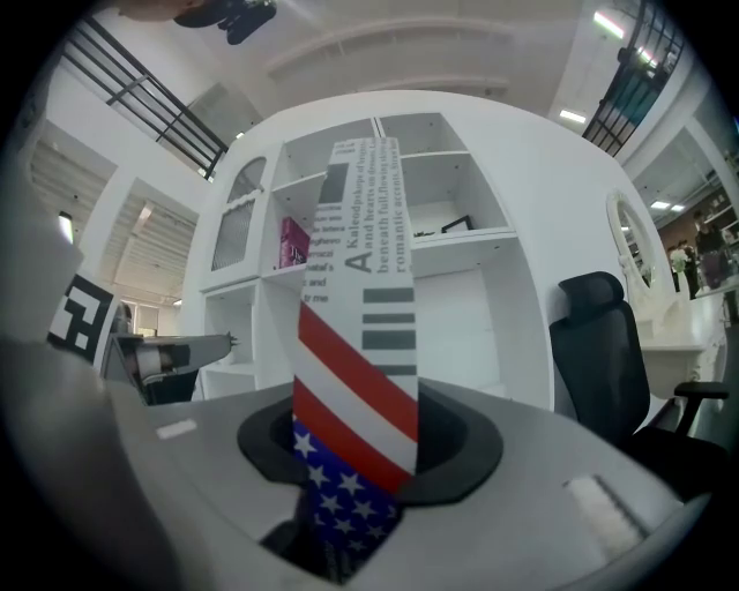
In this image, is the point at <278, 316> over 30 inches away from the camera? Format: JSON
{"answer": false}
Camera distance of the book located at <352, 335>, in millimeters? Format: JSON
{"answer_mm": 61}
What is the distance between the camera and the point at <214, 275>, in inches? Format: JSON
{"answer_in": 17.9}
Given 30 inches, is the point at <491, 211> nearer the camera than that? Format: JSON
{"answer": true}
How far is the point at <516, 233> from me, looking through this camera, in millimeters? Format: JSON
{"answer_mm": 353}
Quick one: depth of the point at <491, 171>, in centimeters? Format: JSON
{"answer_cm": 64.1}
